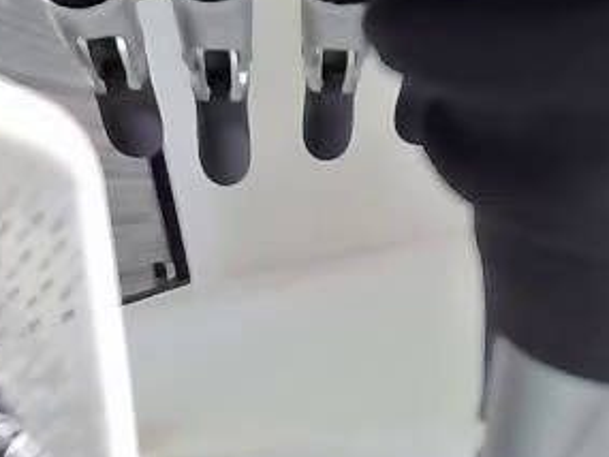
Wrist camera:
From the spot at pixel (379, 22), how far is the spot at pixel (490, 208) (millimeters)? 22 millimeters.
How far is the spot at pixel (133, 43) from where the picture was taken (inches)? 6 inches.
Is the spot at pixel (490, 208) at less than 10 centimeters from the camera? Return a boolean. True
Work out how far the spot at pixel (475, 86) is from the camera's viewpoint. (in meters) 0.06 meters.
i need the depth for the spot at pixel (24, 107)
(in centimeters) 23 centimeters.
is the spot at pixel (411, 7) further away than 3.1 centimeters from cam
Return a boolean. True
